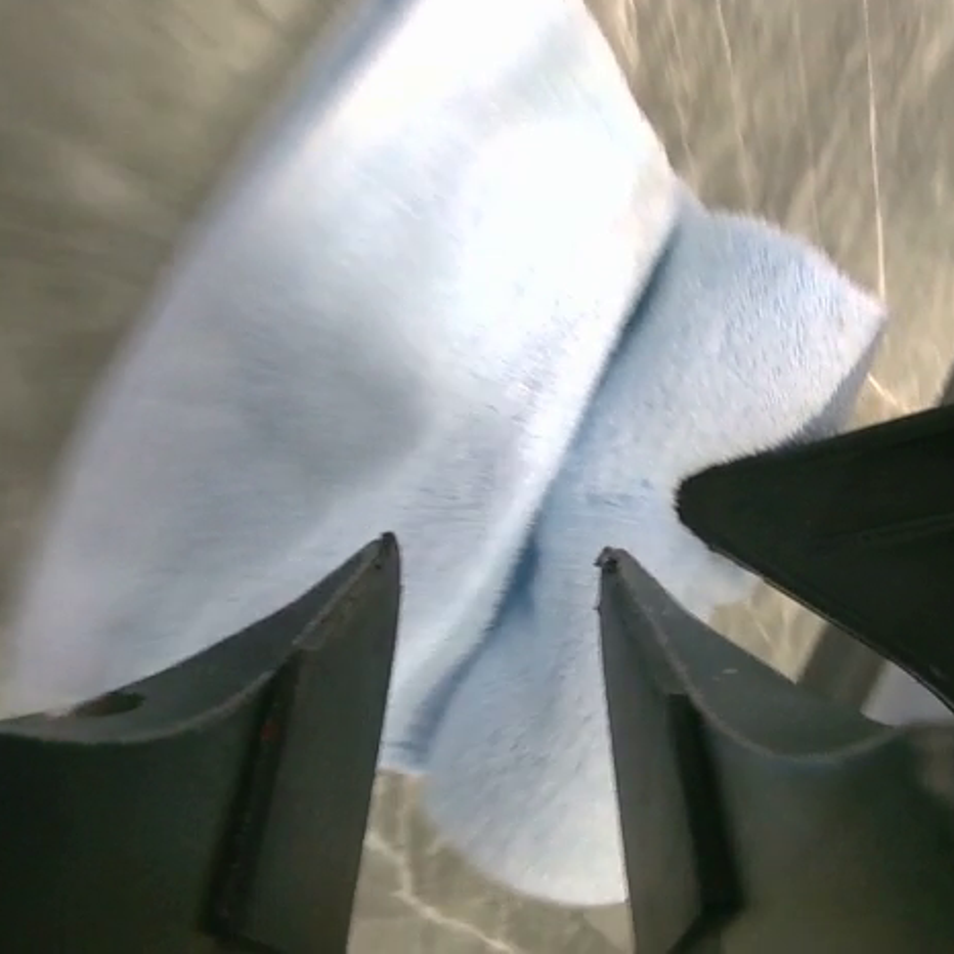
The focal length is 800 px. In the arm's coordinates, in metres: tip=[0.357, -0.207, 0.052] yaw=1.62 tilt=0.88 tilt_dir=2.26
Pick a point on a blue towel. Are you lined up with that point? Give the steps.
Blue towel: pixel (455, 320)
Going straight down, the gripper lands at: (388, 500)
Offset right in the picture ≈ 0.020 m
Offset up in the picture ≈ 0.036 m
Picture right, in the arm's axes = (cos(yaw), sin(yaw)) = (cos(1.62), sin(1.62)) = (-0.049, 0.999)
Picture up, in the arm's axes = (-sin(yaw), cos(yaw)) = (-0.999, -0.049)
Move = offset right × picture right + offset up × picture up = 0.020 × (-0.049, 0.999) + 0.036 × (-0.999, -0.049) = (-0.037, 0.018) m
New position = tip + move = (0.357, -0.207) + (-0.037, 0.018) = (0.320, -0.189) m
Length of the move = √((-0.037)² + 0.018²) = 0.041 m
Lined up (within 0.02 m)? 0.041 ≥ 0.02, so no
